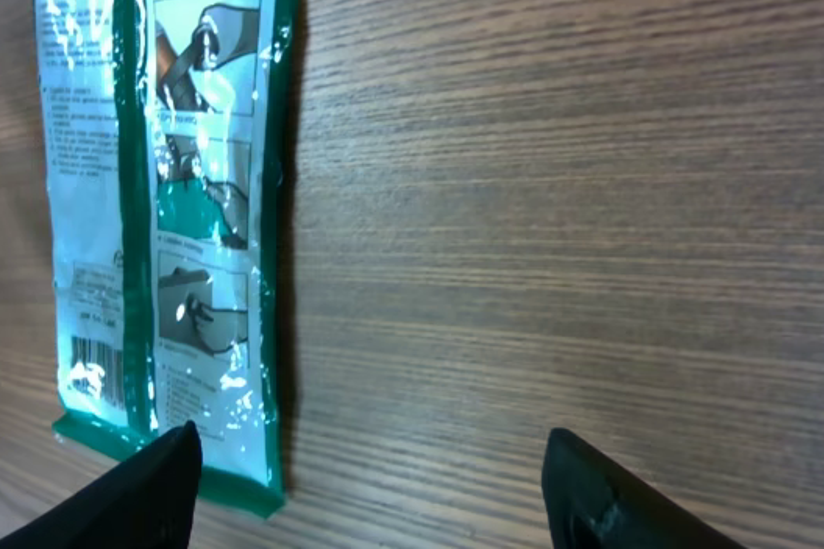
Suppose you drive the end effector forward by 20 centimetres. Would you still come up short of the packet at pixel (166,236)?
no
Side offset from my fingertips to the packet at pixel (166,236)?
left 8 centimetres
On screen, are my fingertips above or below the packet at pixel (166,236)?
below
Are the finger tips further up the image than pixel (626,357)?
no
